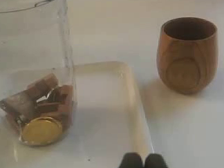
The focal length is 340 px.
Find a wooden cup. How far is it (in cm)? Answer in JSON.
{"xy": [188, 54], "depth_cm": 41.1}
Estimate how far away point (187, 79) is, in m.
0.430
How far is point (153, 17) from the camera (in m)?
0.669
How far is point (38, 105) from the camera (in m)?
0.335
